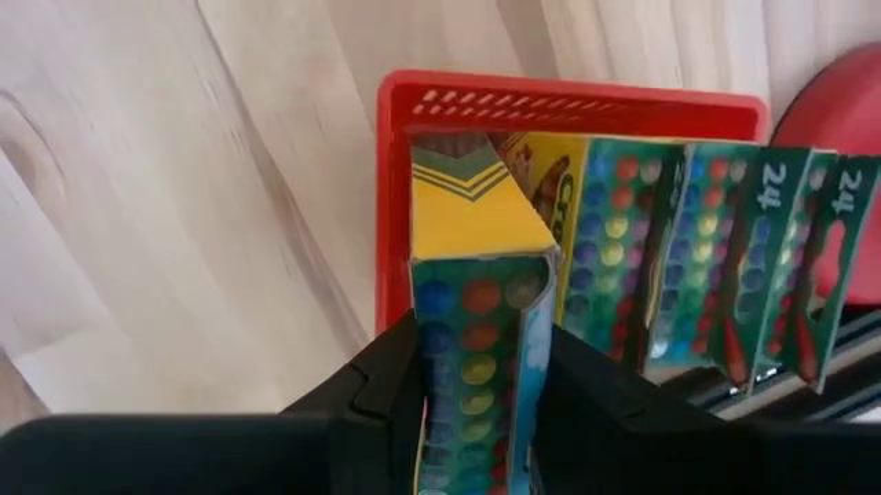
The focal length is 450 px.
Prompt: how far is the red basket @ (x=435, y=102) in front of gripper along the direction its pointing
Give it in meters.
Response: Looks like 0.065 m.

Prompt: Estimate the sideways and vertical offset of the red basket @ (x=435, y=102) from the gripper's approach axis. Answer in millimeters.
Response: You'd move 11 mm left and 49 mm up.

